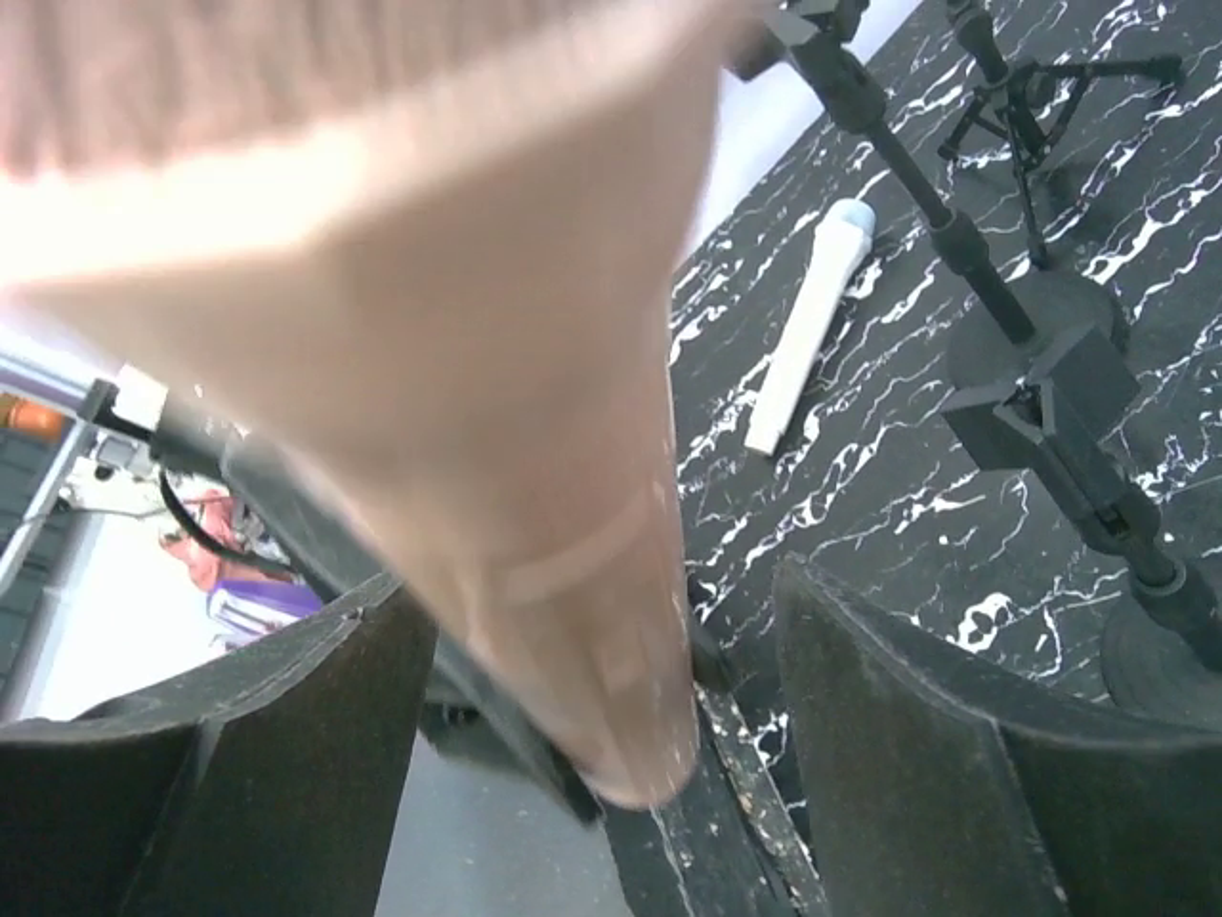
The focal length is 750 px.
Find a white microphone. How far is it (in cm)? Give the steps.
Pixel: (846, 230)
Opposite edges: (767, 456), (856, 201)
Size in pixels = √((856 − 767)² + (456 − 201)²) = 270 px
Actual size ≈ 23.2 cm
Distance from the camera = focal length × actual size / size in pixels = 750 × 23.2 / 270 = 64.4 cm
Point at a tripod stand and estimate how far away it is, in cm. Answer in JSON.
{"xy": [1016, 90], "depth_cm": 51.4}
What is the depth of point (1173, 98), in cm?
51.7
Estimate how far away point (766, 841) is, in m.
0.515
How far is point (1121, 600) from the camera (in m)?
0.413
